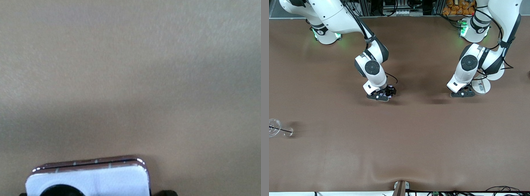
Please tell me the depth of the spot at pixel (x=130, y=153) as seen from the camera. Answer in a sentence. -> That's 139 millimeters.
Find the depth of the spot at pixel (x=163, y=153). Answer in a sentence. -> It's 139 millimeters away.
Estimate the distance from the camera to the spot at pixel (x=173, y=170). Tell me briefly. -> Depth: 140 millimeters.
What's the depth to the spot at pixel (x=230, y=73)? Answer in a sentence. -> It's 136 millimeters away.
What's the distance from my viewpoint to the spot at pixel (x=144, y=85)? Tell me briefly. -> About 136 millimeters.
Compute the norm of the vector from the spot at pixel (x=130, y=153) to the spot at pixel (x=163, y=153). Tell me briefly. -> Around 20 millimeters, point to point.
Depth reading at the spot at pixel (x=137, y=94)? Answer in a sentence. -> That's 136 millimeters.
